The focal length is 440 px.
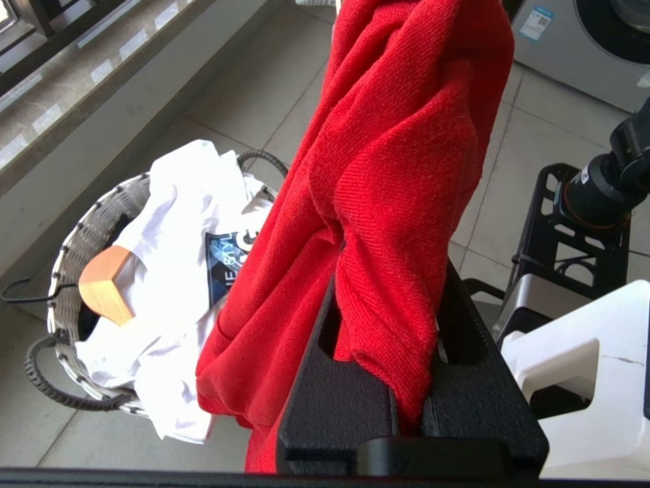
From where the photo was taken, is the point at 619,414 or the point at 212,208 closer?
the point at 619,414

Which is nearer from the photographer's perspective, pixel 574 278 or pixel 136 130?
pixel 574 278

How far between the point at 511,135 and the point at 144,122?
1.028m

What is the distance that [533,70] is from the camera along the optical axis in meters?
1.462

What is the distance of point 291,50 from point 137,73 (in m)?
0.571

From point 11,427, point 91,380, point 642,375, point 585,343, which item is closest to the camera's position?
point 642,375

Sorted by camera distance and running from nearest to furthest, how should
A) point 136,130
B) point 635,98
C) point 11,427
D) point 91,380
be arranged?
point 91,380
point 11,427
point 136,130
point 635,98

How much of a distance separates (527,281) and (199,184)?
1.615 ft

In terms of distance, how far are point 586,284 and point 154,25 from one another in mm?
962

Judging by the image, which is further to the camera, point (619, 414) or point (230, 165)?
point (230, 165)

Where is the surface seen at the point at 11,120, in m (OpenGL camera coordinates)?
(-0.540, 0.213, -0.789)

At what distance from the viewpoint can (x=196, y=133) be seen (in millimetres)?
1170

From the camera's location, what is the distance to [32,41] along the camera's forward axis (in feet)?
2.633

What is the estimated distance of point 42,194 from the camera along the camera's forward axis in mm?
861

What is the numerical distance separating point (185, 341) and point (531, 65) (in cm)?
139.7

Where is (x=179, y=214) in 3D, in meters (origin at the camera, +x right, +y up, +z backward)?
(-0.214, 0.044, -0.666)

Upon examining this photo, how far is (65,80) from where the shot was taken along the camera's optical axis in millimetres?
847

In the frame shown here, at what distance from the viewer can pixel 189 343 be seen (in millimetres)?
590

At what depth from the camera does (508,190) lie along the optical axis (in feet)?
3.996

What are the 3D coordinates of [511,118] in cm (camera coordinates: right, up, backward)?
(58.6, 39.4, -134.8)

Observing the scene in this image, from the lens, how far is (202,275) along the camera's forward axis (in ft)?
2.044

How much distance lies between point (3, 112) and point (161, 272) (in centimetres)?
45.0

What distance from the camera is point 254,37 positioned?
1372 mm
